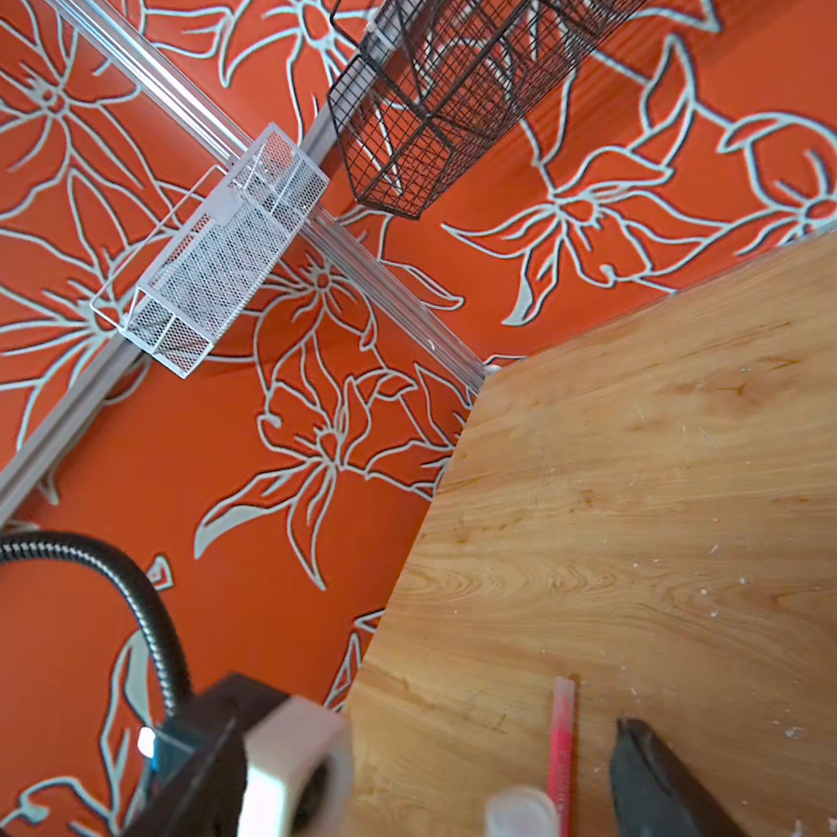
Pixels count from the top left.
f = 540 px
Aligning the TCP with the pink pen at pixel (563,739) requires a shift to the right.
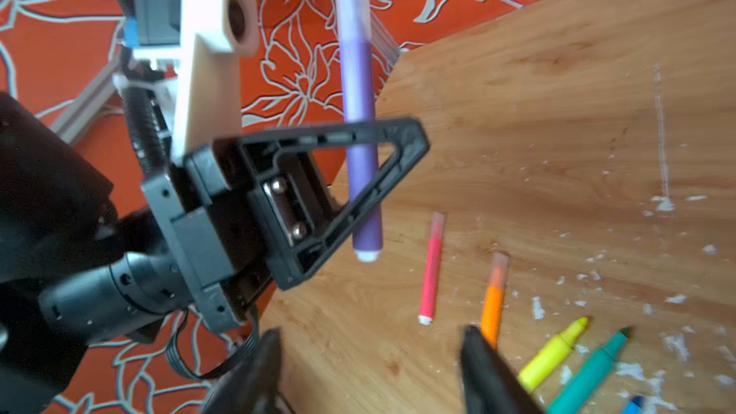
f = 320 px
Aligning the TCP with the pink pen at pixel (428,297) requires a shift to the right.
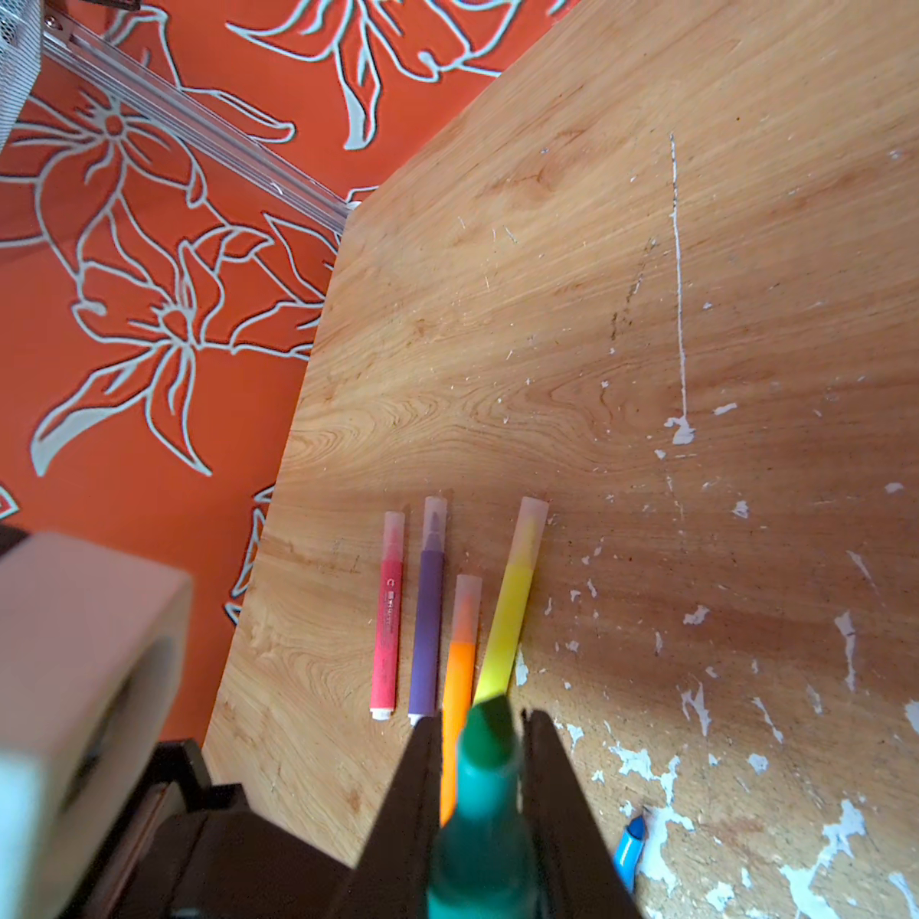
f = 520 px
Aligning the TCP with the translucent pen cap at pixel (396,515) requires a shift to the left.
